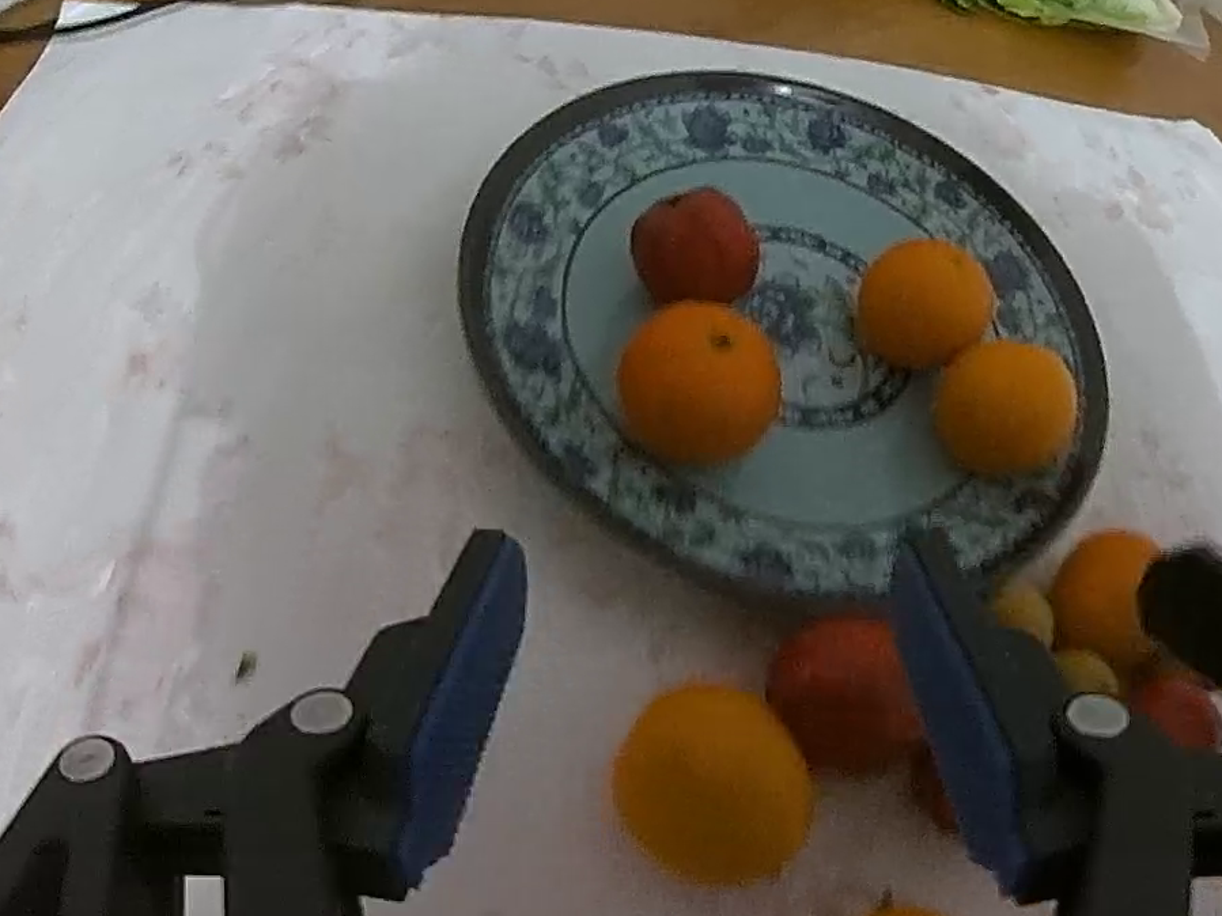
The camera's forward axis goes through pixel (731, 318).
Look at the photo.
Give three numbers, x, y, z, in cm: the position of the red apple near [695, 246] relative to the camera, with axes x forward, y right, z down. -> (19.6, -0.2, -2.2)
